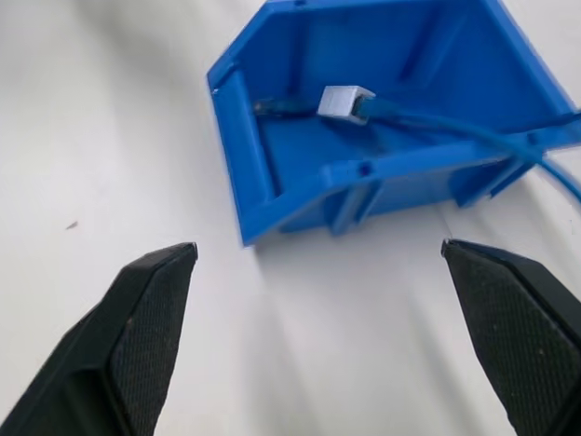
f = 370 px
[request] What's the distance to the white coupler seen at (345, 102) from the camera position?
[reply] I'd estimate 23.6 cm.
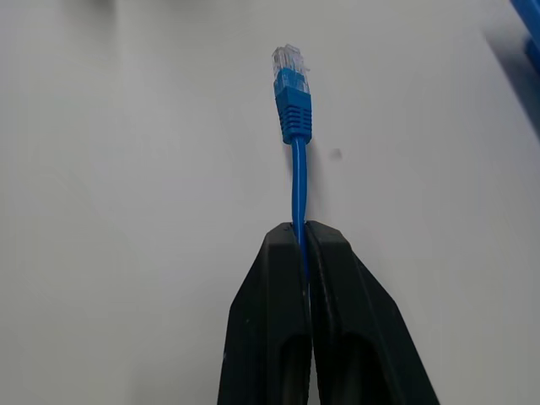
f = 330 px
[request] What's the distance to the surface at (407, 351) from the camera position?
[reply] I'd estimate 5.9 cm.
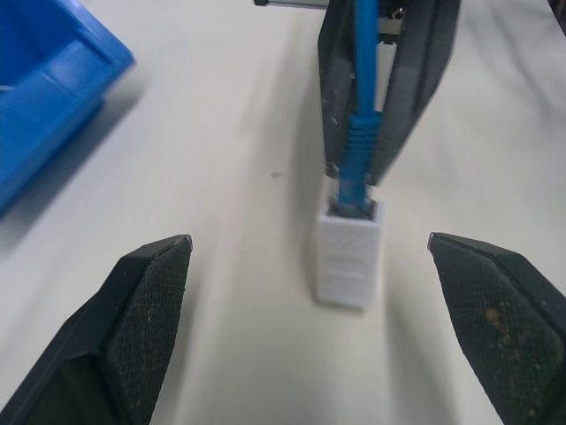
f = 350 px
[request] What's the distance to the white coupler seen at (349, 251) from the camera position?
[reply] I'd estimate 10.9 cm.
